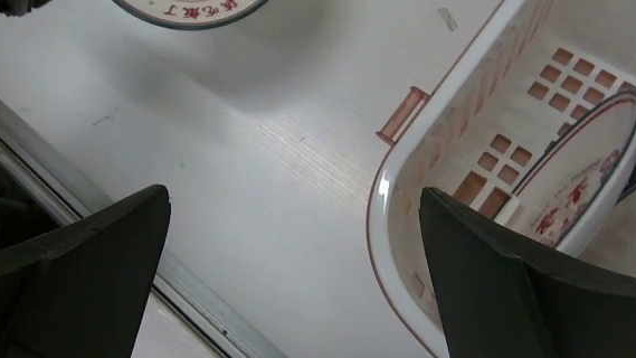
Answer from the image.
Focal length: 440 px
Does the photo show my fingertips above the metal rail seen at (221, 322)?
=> Yes.
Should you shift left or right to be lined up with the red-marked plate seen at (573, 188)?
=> Right.
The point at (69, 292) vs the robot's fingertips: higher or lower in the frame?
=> Lower.
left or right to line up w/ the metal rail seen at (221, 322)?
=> Left.
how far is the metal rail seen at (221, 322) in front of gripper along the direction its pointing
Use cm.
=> 6.3 centimetres.
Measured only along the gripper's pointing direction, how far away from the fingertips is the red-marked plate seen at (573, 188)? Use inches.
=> 3.8 inches.
